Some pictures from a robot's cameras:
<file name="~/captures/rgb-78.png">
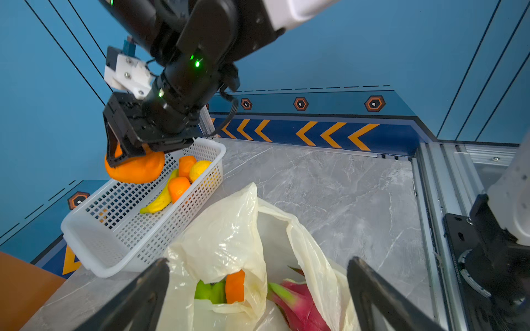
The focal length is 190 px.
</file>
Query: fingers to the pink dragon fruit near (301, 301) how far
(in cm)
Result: 20.0
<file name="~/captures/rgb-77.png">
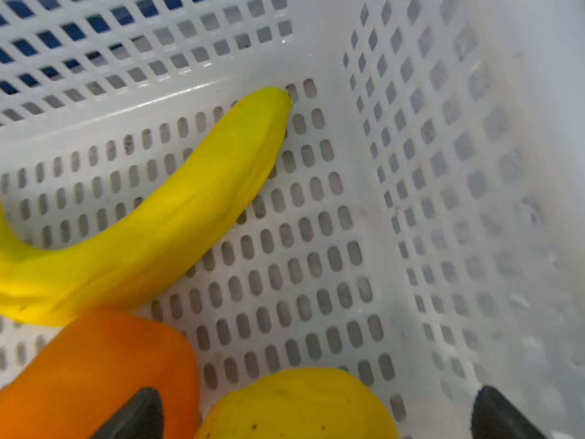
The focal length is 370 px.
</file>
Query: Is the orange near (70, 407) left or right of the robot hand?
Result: left
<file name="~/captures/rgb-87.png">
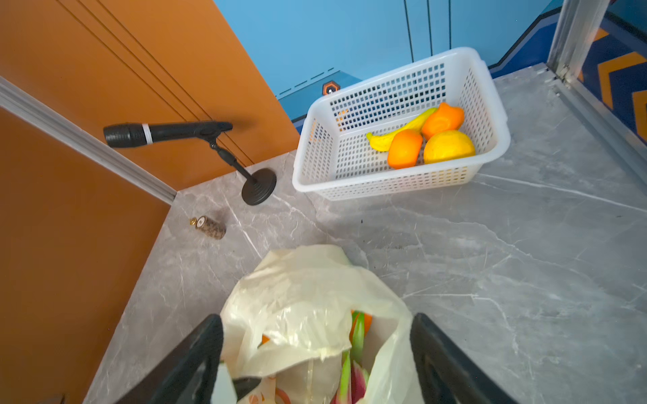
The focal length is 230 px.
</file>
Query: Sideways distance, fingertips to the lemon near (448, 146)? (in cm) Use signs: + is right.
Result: 21.8
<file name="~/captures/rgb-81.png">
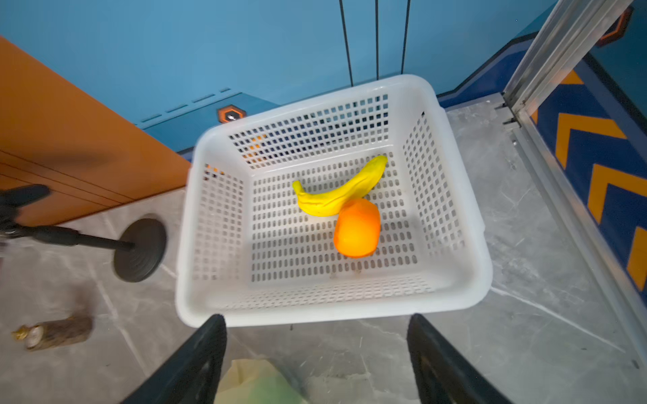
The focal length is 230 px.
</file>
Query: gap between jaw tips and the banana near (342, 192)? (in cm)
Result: 25.1
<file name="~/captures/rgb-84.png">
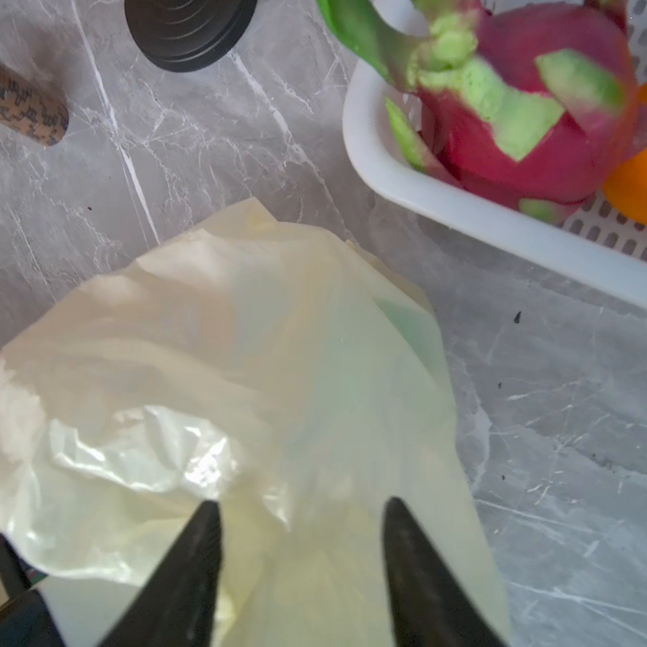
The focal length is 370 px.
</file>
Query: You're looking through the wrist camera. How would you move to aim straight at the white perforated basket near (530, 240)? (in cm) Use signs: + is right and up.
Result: (8.5, 4.6)
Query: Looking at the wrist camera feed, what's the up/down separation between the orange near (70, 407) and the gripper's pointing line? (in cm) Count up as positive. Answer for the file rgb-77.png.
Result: -0.9
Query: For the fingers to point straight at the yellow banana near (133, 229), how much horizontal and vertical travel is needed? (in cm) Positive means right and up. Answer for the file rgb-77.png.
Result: (-7.0, 1.1)
